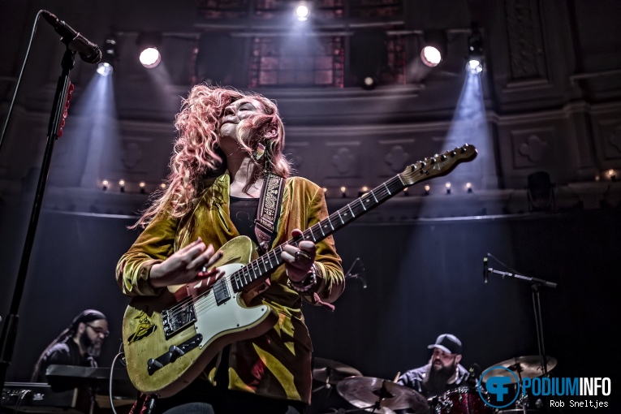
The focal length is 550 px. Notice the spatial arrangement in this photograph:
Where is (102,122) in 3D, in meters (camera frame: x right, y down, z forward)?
(-3.28, -1.34, 8.64)

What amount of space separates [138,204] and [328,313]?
3.29 metres

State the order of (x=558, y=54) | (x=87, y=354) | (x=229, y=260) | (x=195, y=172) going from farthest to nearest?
(x=558, y=54) > (x=87, y=354) > (x=195, y=172) > (x=229, y=260)

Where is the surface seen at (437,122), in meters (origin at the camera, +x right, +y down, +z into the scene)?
(2.08, -1.37, 8.95)

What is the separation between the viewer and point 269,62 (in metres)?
9.66

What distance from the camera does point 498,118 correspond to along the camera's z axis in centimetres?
887

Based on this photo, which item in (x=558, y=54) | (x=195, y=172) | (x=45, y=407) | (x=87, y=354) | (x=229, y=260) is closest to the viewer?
(x=229, y=260)

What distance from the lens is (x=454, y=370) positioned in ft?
22.5

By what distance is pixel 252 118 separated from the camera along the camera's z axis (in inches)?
101

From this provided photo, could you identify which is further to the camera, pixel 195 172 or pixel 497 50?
pixel 497 50

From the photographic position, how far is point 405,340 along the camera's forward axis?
7645 mm

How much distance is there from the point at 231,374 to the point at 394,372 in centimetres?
604

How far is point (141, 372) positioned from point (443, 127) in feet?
25.2

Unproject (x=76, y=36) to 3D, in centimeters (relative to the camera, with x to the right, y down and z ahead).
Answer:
(-116, -85, 271)

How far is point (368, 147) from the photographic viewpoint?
896 centimetres

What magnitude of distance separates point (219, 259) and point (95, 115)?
738 cm

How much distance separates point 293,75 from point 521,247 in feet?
15.5

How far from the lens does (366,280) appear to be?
7930 mm

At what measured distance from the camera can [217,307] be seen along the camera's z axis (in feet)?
6.57

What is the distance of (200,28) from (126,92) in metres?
1.78

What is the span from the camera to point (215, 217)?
2314 millimetres

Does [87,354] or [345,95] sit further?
[345,95]

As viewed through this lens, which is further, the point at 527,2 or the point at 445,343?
the point at 527,2
